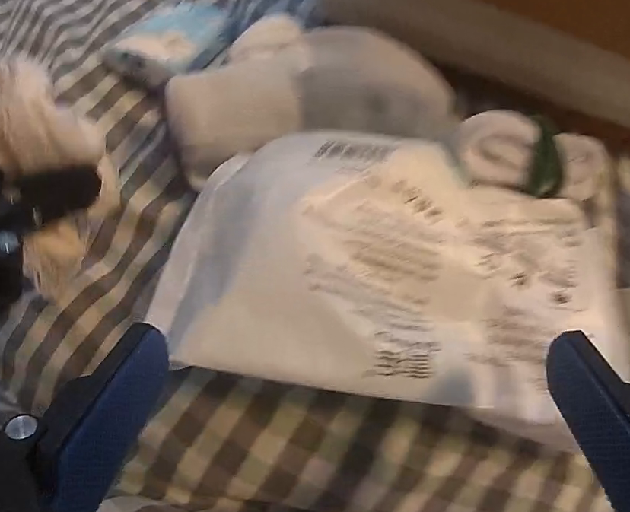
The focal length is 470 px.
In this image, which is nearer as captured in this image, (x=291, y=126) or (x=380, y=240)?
(x=380, y=240)

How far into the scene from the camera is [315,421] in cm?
15.9

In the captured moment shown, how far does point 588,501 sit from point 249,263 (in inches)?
6.11

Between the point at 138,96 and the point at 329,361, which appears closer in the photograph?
the point at 329,361

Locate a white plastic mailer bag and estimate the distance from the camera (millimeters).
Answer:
(391,271), 146 millimeters

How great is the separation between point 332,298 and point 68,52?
0.23 metres

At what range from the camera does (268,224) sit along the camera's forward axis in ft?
0.49

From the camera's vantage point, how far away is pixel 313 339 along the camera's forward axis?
0.444 ft

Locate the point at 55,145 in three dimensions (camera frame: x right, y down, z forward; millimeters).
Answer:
(-92, -36, 145)

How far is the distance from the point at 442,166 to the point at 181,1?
0.715 ft

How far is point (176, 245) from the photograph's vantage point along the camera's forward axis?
17.0 centimetres

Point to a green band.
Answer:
(545,162)

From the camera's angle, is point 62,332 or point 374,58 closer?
point 62,332

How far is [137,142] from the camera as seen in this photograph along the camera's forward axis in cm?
23.3

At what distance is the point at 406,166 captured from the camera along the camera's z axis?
6.58 inches

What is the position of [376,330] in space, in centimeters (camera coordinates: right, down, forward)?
(1.8, 2.2, 13.6)

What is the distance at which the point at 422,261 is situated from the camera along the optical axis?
0.15m

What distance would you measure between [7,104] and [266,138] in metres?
0.11

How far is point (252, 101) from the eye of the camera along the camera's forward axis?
7.85 inches
